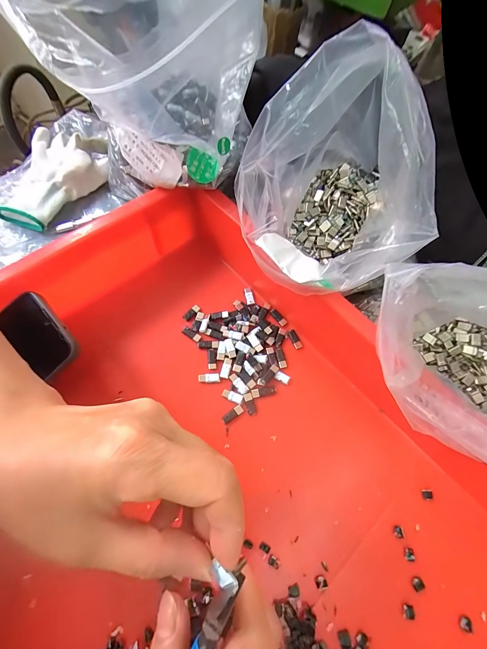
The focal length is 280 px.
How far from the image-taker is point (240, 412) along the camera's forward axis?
27.1 cm

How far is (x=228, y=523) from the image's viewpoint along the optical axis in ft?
0.374

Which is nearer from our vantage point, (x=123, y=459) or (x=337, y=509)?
(x=123, y=459)

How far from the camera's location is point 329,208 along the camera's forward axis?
0.282m

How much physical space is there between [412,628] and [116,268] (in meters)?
0.405

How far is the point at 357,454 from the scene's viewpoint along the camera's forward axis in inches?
10.36

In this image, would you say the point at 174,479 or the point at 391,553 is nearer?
the point at 174,479

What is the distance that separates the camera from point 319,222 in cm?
28.2

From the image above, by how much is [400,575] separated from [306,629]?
0.085 meters

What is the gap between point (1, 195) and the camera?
344mm

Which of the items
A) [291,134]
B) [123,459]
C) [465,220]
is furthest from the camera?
[465,220]

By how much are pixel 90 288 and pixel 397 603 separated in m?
0.387

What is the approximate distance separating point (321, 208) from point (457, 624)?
364mm

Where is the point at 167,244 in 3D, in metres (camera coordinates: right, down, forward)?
(-0.090, -0.094, 0.330)

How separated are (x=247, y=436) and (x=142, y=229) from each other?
23.6cm

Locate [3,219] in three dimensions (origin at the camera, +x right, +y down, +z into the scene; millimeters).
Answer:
(-296, -130, 345)

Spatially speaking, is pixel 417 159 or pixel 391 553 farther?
pixel 391 553

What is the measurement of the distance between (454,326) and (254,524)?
254mm

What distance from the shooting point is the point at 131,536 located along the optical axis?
114 millimetres

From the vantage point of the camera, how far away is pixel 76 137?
0.364m

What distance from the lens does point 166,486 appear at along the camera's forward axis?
0.104m

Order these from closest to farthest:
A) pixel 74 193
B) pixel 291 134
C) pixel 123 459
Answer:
1. pixel 123 459
2. pixel 291 134
3. pixel 74 193

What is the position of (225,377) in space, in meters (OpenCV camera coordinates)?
(-0.019, 0.054, 0.284)
